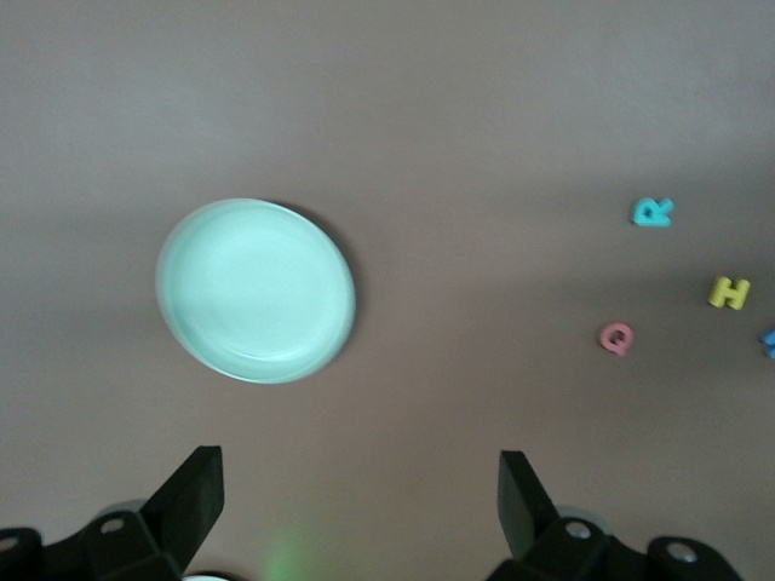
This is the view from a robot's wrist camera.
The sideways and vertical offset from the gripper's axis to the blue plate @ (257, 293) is 13.5 centimetres to the left and 3.4 centimetres up.
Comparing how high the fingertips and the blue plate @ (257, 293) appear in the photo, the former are lower.
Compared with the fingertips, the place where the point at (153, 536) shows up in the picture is lower.
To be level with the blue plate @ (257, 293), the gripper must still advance 34.7 centimetres.
